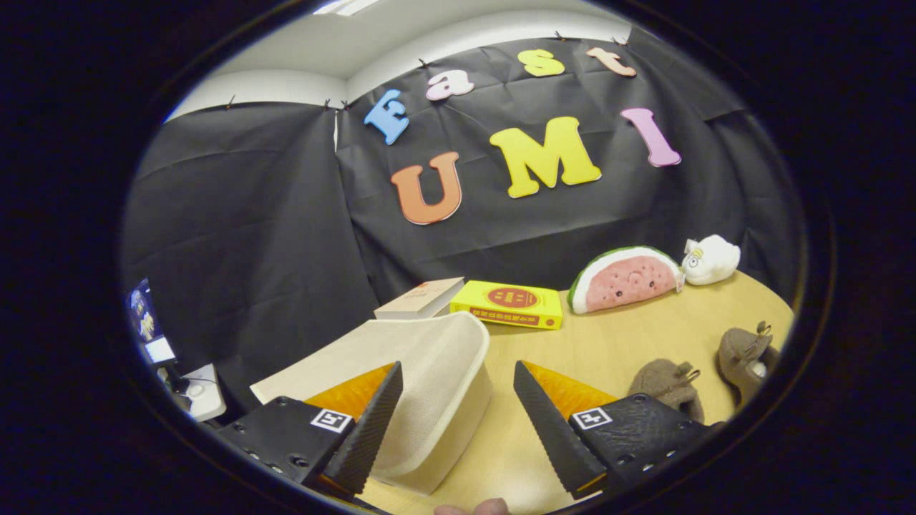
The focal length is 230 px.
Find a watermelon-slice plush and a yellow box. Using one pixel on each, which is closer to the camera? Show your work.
Watermelon-slice plush: pixel (631, 274), depth ~ 42.5 cm
Yellow box: pixel (526, 306), depth ~ 51.4 cm
Depths: 42.5 < 51.4
Answer: watermelon-slice plush
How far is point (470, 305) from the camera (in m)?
0.528
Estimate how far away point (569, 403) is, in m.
0.083
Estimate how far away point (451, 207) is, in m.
0.900
